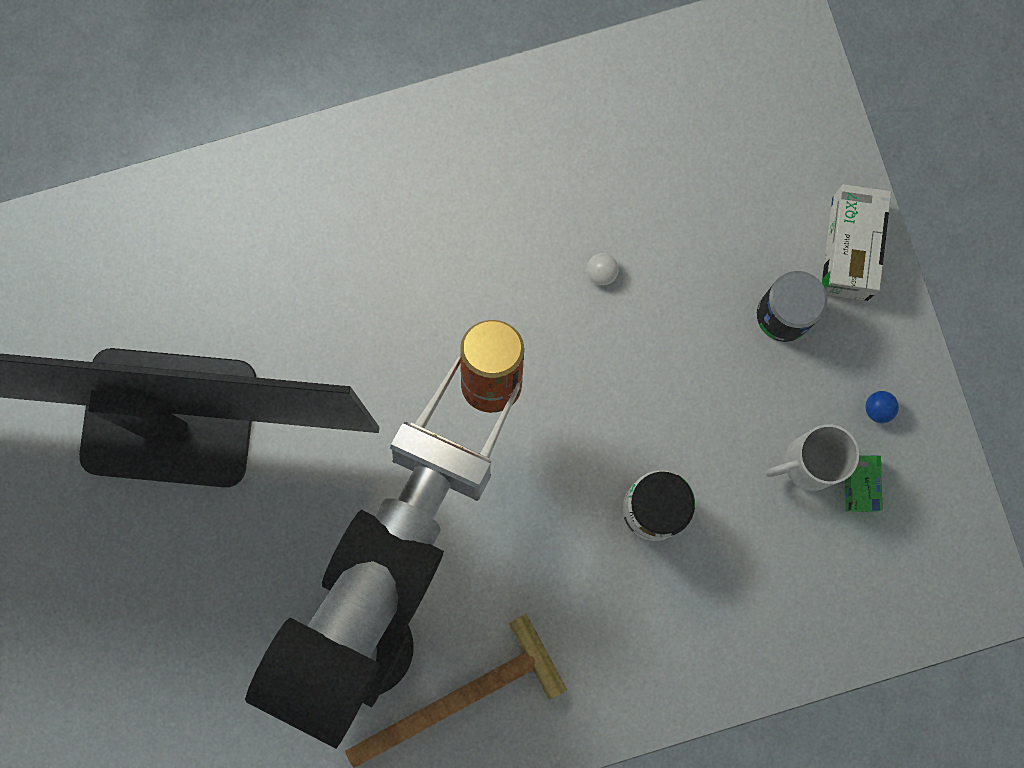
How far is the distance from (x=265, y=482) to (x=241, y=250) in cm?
31.6

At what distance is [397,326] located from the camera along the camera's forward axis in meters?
2.067

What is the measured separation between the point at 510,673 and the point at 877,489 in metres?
0.530

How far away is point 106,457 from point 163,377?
1.521 feet

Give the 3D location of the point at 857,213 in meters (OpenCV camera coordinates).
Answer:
(0.451, -0.223, 2.018)

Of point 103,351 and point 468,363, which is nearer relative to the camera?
point 468,363

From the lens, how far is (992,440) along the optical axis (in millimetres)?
2831

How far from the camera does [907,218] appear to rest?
113.88 inches

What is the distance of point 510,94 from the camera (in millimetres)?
2114

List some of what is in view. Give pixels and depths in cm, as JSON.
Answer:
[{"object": "ball", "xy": [882, 407], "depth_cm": 200.8}, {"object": "can", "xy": [491, 365], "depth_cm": 177.2}]

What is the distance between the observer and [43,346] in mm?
2063

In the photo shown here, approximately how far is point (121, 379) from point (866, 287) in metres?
0.951

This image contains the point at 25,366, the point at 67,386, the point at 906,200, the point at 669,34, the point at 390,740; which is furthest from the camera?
the point at 906,200

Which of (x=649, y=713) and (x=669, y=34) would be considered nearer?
(x=649, y=713)

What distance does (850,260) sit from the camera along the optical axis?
6.590 ft

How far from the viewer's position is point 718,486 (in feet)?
6.679

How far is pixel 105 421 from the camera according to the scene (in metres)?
2.039

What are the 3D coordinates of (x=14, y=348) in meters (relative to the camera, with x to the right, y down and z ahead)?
(-0.664, -0.047, 2.063)
